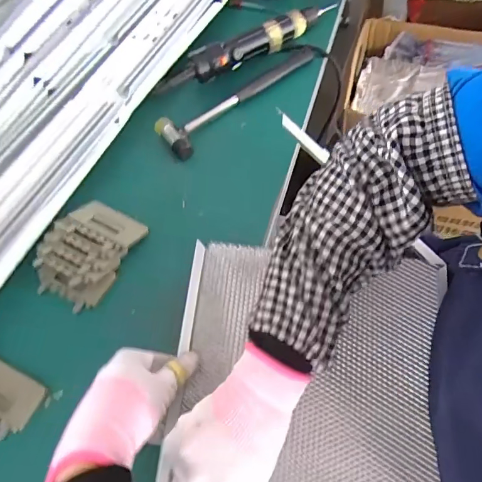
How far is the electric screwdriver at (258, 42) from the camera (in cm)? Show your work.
Edge pixels: (166, 77), (337, 6)
Actual size across the line of sight ≈ 26.6 cm
Size in pixels = √((337 − 166)² + (77 − 6)²) = 185 px
Focal length ≈ 400 px
Distance = focal length × actual size / size in pixels = 400 × 26.6 / 185 = 57.5 cm
